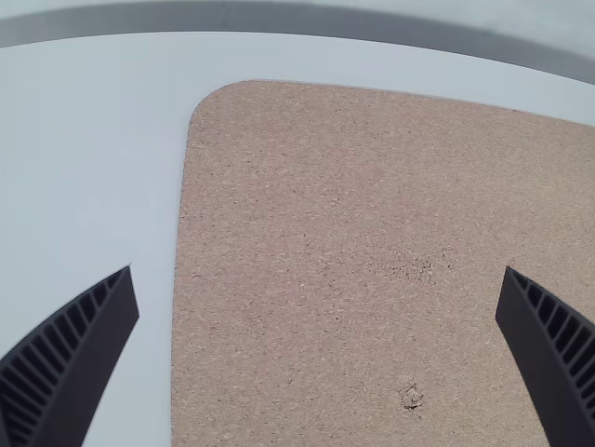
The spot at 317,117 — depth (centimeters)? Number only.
30.0
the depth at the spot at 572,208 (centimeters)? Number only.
31.1
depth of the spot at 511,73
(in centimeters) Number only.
35.2
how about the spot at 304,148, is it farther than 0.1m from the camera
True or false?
true
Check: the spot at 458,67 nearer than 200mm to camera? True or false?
false
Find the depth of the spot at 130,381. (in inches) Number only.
8.9
